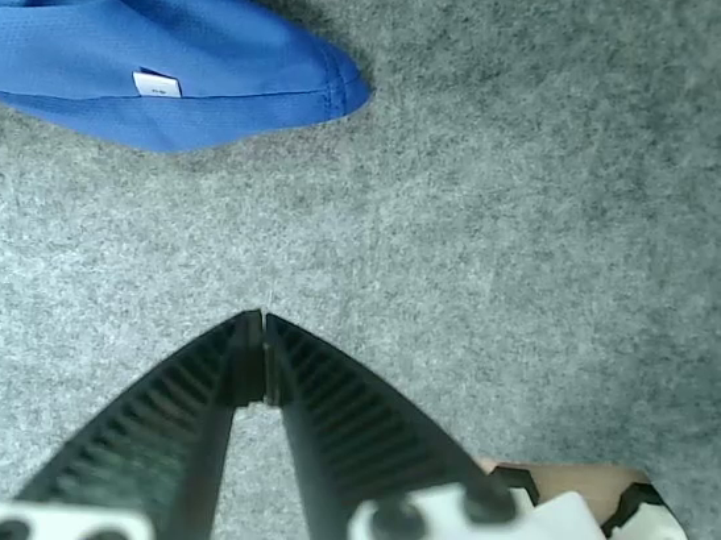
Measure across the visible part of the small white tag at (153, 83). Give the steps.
Real size ≈ 1.4 cm
Opposite edges: (134, 83), (178, 85)
Apparent size = √((178 − 134)² + (85 − 83)²) = 44 px
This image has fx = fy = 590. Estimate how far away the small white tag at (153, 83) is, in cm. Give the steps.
Distance = focal length × real size / apparent size = 590 × 1.4 / 44 = 18.8 cm
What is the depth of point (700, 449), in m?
0.235
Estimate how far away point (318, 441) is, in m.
0.093
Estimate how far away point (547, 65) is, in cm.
21.1
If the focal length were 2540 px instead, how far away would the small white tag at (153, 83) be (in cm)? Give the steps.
Distance = focal length × real size / apparent size = 2540 × 1.4 / 44 = 80.8 cm
